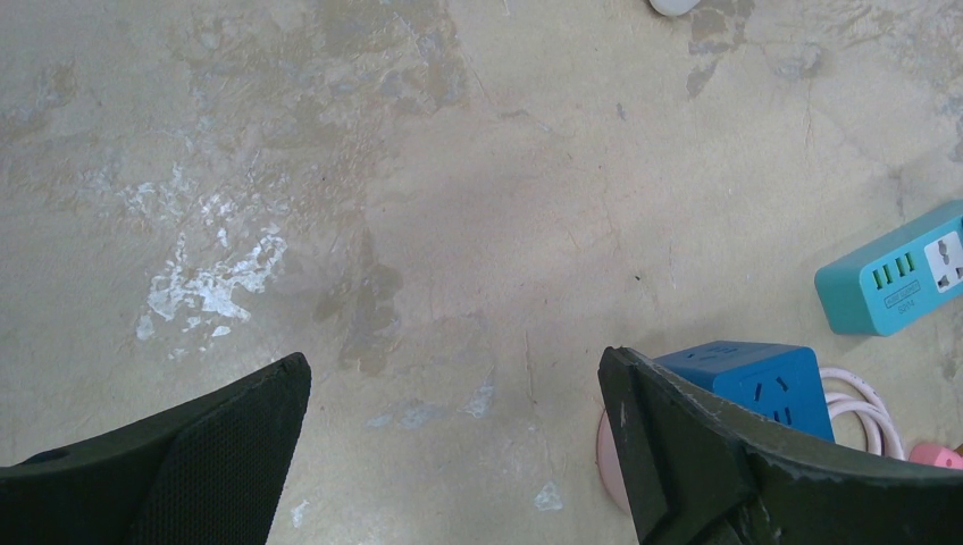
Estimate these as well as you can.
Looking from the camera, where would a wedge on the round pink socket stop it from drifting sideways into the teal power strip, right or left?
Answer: Right
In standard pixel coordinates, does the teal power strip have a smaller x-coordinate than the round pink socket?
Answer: No
